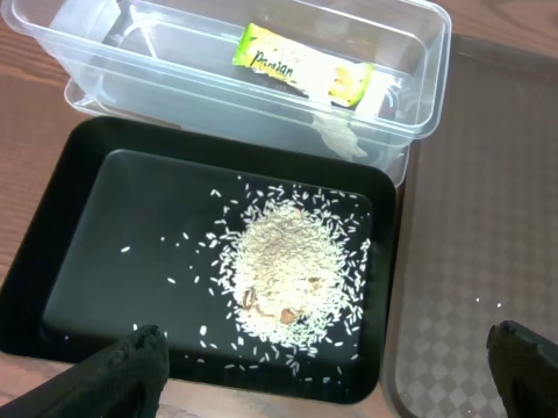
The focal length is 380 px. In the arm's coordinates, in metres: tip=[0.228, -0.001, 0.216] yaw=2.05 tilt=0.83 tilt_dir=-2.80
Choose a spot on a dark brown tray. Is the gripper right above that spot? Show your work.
Dark brown tray: pixel (546, 244)
Going straight down, the gripper lands at: (283, 349)
Gap right in the image ≈ 0.253 m
Gap up in the image ≈ 0.098 m
Image right, in the arm's axes = (cos(yaw), sin(yaw)) = (cos(2.05), sin(2.05)) = (-0.461, 0.887)
Image up, in the arm's axes = (-sin(yaw), cos(yaw)) = (-0.887, -0.461)
Move = gap right · image right + gap up · image up = 0.253 · (-0.461, 0.887) + 0.098 · (-0.887, -0.461) = (-0.204, 0.179) m
Target = tip + move = (0.228, -0.001) + (-0.204, 0.179) = (0.024, 0.178) m
Distance to move = √((-0.204)² + 0.179²) = 0.271 m
Lined up (within 0.02 m)? 0.271 ≥ 0.02, so no
